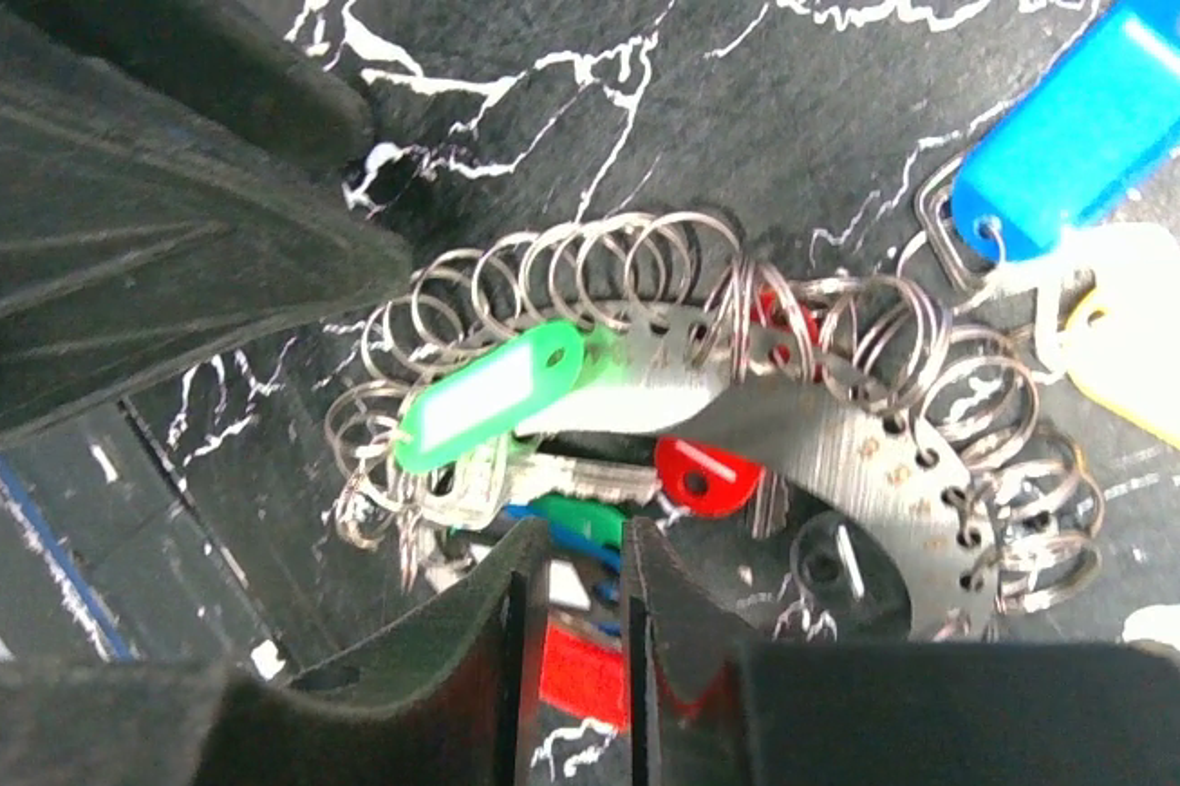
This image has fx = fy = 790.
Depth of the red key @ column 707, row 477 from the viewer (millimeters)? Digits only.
160

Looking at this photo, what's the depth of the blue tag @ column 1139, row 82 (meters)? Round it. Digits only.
0.12

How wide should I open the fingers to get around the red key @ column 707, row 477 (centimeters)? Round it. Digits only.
2

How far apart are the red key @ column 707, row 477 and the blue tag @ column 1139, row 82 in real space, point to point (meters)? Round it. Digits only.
0.10

